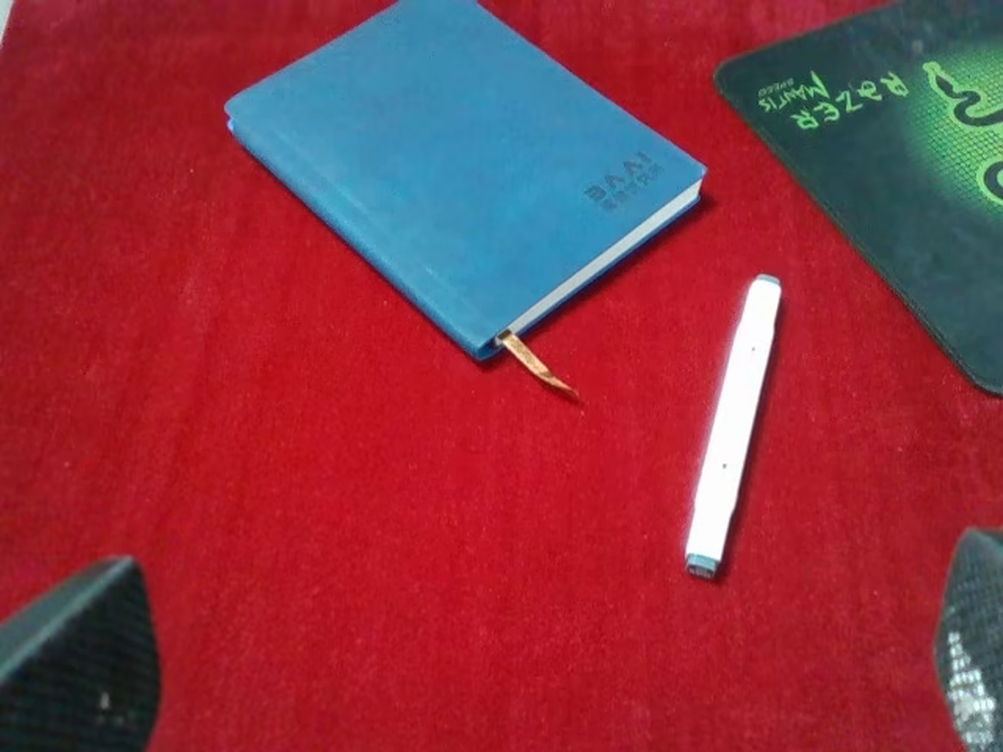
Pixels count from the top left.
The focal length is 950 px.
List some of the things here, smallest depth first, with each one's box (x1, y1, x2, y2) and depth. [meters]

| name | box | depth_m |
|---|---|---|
| white marker pen | [685, 274, 780, 580] | 0.394 |
| blue notebook | [226, 0, 705, 360] | 0.472 |
| black green mouse pad | [716, 0, 1003, 395] | 0.511 |

